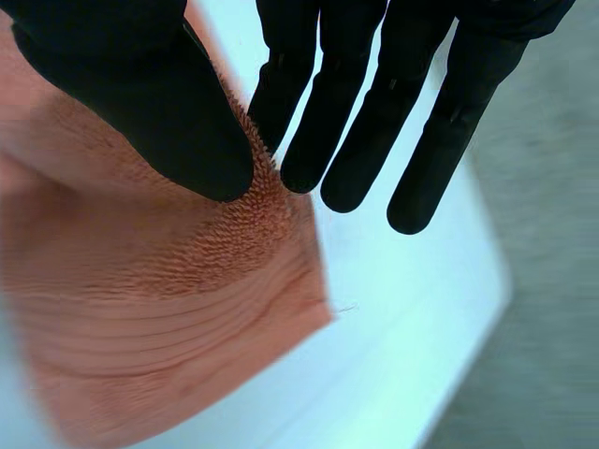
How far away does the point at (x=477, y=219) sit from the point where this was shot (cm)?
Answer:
I'd say 61.3 cm.
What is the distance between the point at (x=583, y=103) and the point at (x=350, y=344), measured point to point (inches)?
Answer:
~18.9 in
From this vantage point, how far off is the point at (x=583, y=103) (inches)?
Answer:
I'd say 20.2 in.
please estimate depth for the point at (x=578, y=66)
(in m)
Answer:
Approximately 0.504 m.
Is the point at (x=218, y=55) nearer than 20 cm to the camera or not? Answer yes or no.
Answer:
No.
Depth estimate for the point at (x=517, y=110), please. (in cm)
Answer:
About 56.8 cm.
